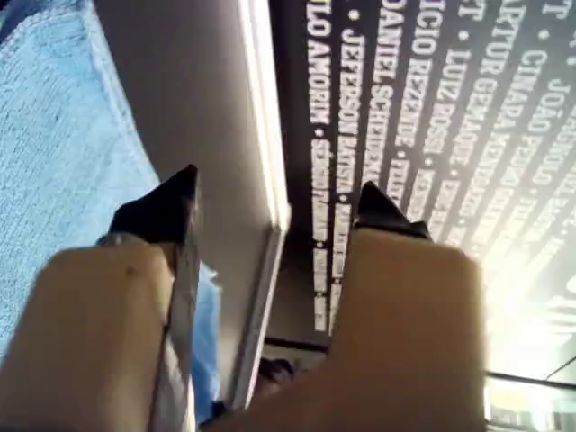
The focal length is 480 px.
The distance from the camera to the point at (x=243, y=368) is 75 cm.
